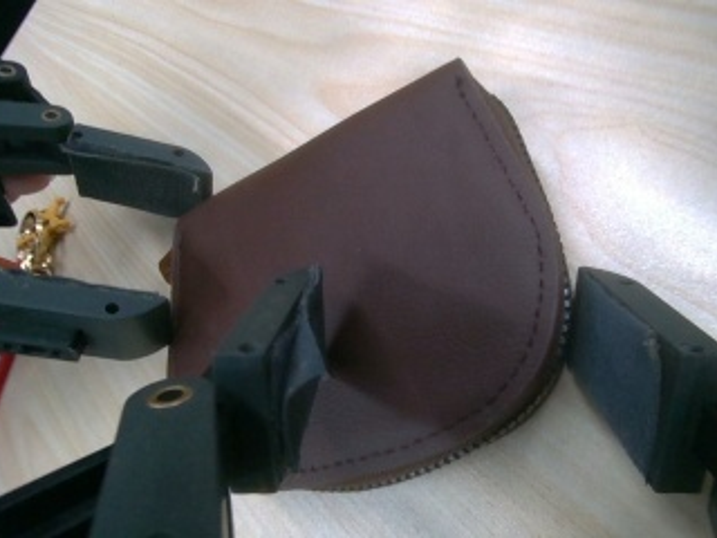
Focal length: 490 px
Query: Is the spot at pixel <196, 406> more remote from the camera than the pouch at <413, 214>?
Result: No.
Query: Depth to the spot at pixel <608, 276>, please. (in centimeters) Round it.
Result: 8
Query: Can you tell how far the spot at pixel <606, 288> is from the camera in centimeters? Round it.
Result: 8
